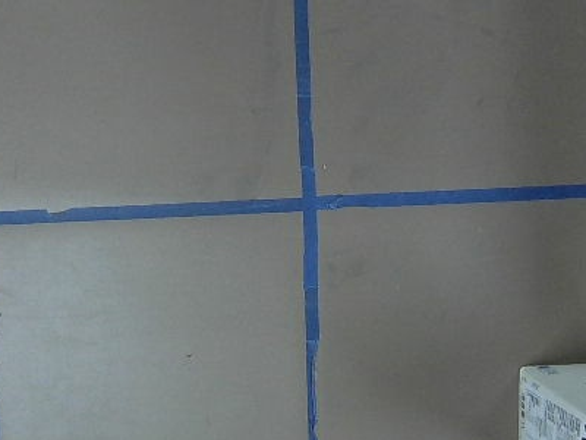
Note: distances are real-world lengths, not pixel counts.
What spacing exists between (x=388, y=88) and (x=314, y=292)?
155mm

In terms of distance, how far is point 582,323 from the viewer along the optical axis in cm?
51.4

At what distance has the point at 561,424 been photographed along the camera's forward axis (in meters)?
0.444

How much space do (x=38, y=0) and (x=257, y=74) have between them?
15.9 cm

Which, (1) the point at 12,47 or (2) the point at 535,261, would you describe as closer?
(1) the point at 12,47

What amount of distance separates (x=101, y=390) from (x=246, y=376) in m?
0.110

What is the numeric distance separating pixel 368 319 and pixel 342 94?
0.538ft

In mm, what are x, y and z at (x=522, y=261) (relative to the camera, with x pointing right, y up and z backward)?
(168, -31, -507)

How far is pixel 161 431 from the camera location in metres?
0.506

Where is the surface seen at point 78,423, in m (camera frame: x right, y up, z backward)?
(-0.162, -0.153, -0.502)

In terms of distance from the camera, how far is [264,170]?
49.2cm

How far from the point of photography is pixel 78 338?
0.496 metres

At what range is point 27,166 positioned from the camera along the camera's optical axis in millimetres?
483

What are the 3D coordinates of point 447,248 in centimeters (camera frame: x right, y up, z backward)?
(11.3, -2.1, -50.4)

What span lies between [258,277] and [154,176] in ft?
0.345

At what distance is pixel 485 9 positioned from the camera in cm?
48.9

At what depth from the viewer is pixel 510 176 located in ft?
1.644

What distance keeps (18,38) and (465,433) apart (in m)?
0.435

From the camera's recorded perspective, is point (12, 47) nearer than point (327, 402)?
Yes

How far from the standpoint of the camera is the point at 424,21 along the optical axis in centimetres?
48.8
